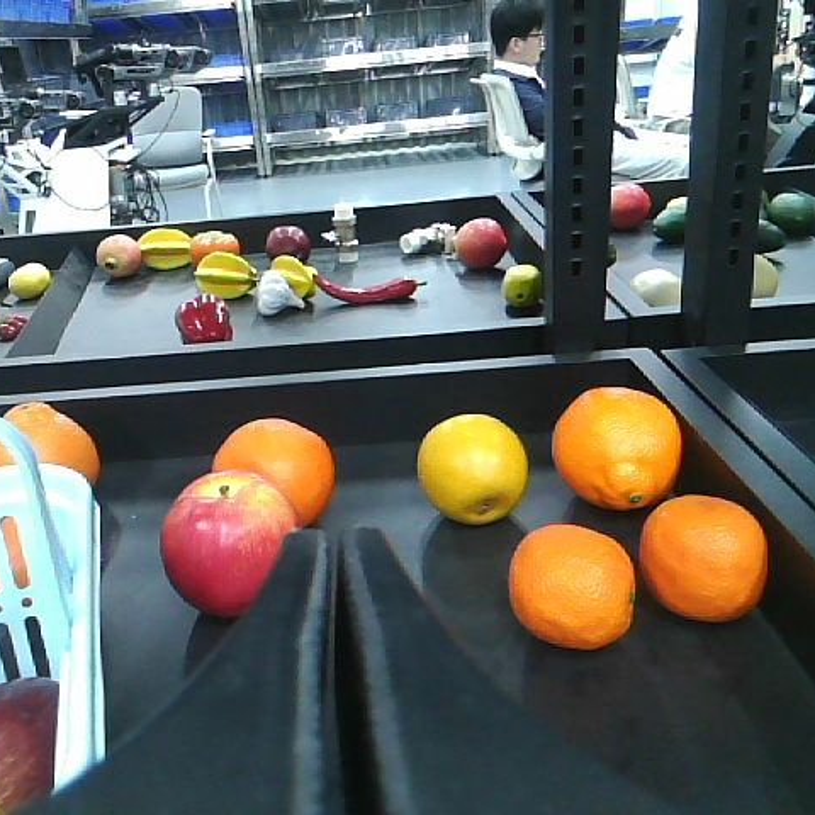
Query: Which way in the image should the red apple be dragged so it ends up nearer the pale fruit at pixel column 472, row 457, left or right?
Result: right
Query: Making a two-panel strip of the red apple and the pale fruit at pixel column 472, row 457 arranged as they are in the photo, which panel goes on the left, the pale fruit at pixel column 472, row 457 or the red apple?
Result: the red apple
